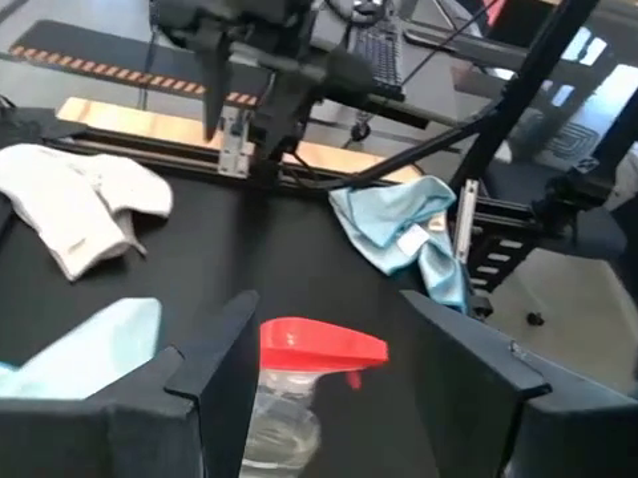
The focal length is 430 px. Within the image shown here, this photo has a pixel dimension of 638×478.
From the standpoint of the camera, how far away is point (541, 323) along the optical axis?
198.7 centimetres

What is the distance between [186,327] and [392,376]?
28.8 centimetres

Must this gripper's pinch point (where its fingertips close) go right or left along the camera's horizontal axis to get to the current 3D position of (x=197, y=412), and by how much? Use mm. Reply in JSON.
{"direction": "left", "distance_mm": 19}

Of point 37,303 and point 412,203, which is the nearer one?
point 37,303

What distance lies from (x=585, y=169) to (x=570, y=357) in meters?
1.376

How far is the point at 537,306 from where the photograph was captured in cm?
206.7

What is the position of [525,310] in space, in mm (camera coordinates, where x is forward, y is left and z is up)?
(2023, -941, -325)

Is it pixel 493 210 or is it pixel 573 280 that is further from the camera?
pixel 573 280

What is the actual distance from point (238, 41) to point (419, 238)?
19.38 inches

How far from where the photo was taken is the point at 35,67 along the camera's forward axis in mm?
2331

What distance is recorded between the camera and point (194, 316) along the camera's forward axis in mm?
573

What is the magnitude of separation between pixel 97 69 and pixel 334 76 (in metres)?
2.652

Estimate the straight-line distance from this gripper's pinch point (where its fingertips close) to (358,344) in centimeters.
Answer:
18.9

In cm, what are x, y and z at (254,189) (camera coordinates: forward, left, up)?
(78.6, 11.9, 9.1)

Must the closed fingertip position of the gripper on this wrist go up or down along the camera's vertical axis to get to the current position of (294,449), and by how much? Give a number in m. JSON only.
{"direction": "down", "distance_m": 0.176}

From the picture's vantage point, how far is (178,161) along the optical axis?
772 millimetres

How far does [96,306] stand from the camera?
543 millimetres

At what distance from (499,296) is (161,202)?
5.816 ft

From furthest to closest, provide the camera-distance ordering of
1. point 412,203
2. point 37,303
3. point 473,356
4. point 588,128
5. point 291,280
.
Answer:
point 588,128, point 412,203, point 291,280, point 37,303, point 473,356

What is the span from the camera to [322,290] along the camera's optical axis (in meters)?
0.668

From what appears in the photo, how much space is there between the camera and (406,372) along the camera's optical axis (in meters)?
0.609

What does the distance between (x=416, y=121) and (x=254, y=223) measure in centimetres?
55.9

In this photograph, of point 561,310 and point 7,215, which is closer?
point 7,215

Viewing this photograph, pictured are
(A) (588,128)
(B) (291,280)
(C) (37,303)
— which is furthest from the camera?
(A) (588,128)

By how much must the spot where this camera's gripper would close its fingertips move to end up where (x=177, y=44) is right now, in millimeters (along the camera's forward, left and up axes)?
(246, 122, 184)

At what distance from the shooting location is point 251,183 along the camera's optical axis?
78.2 centimetres

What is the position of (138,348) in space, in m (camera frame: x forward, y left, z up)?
(0.495, 0.214, -0.130)
